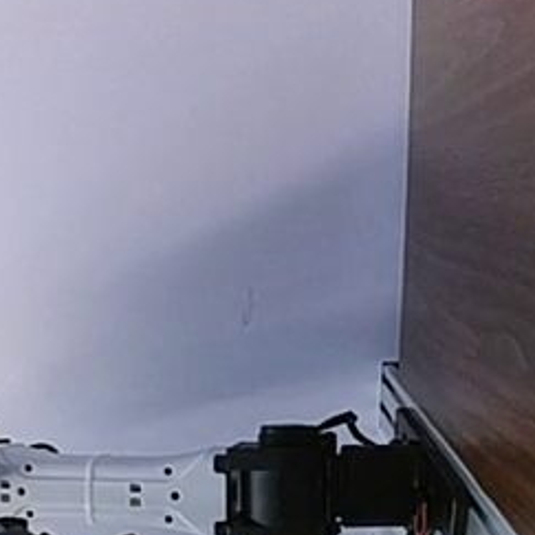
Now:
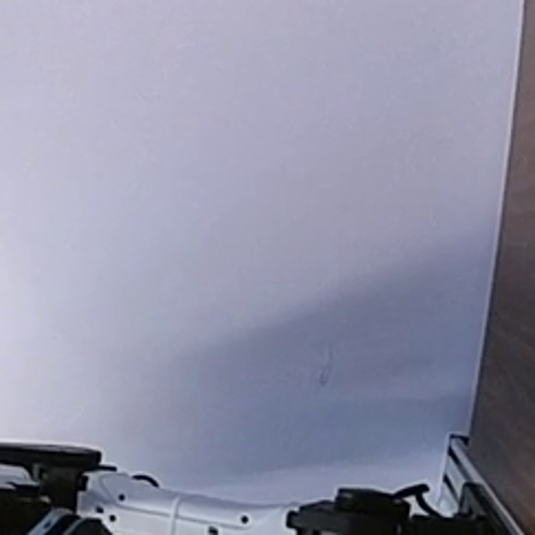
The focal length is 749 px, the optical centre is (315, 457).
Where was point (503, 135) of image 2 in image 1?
[404, 51]
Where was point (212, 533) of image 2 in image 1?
[134, 491]
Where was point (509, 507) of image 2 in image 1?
[440, 428]
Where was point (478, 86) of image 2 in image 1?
[375, 5]
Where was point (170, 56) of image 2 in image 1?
[57, 11]
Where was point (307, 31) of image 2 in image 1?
out of view
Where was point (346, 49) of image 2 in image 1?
out of view
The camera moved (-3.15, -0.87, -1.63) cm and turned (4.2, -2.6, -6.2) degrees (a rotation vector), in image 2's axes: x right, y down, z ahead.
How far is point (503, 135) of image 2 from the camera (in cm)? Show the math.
Match in image 1: (404, 51)
Lens distortion: too large to triangulate
Depth ≈ 65.9 cm
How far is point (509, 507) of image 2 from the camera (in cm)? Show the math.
Match in image 1: (440, 428)
Lens distortion: too large to triangulate
Depth ≈ 55.4 cm
